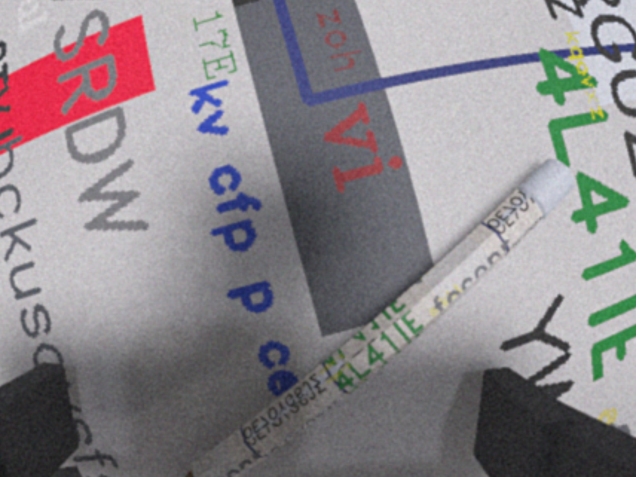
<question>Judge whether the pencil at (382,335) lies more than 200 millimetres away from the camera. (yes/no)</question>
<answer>No.</answer>
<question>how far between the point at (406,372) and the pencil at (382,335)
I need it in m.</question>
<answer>~0.018 metres.</answer>
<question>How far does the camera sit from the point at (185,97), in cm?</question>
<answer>~10.5 centimetres.</answer>
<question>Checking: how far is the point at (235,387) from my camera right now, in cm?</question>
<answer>~10.7 centimetres.</answer>
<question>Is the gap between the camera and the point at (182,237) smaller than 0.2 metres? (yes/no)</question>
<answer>Yes.</answer>
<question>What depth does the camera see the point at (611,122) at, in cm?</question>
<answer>~10.8 centimetres.</answer>
